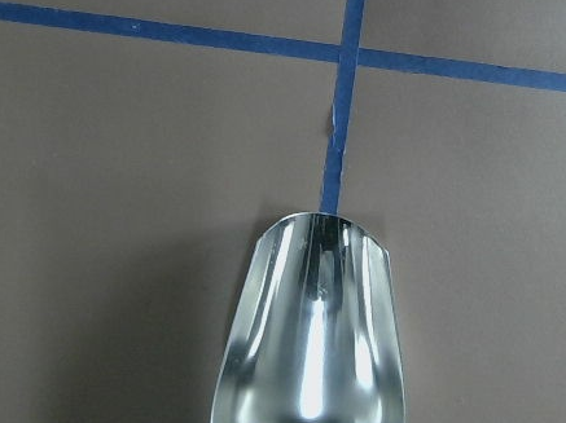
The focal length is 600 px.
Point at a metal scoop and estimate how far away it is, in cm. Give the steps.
Pixel: (311, 369)
Edges: (232, 325), (395, 325)
Apparent span = 395 - 232 = 163 px
True span ≈ 8.7 cm
Distance = focal length · true span / apparent span = 600 · 8.7 / 163 = 32.0 cm
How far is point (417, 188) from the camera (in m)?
0.34
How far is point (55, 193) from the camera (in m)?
0.33
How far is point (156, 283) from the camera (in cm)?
33.1
